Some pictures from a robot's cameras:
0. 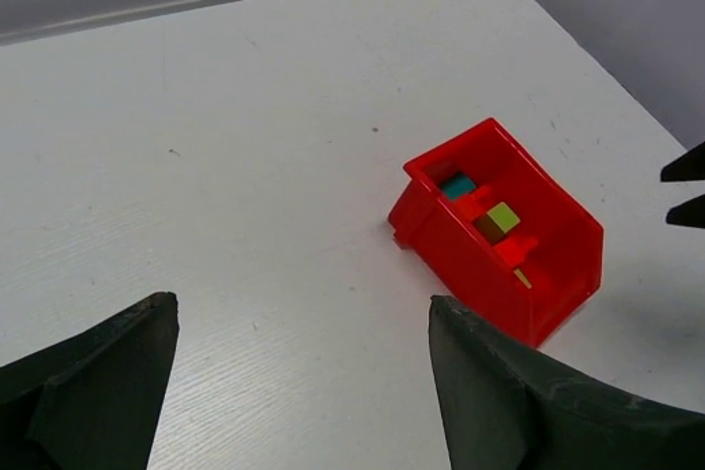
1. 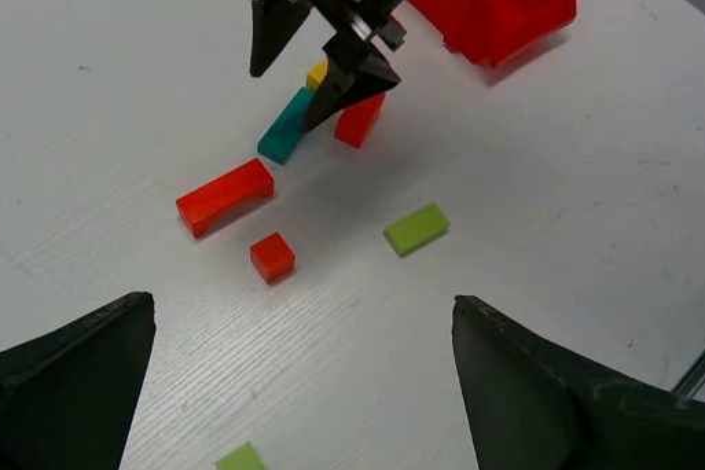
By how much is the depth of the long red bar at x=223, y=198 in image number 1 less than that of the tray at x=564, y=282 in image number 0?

7.3 centimetres

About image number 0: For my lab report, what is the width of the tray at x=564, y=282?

about 13.2 centimetres

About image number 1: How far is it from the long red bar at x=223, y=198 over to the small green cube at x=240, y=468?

about 19.5 centimetres

